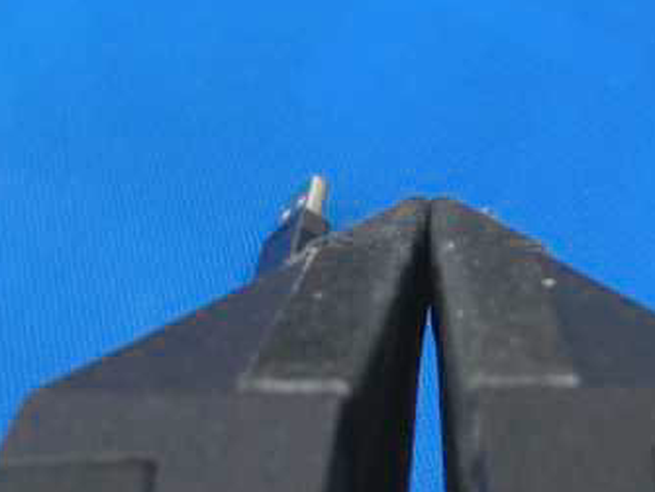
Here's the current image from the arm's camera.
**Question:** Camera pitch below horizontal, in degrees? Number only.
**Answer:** 53

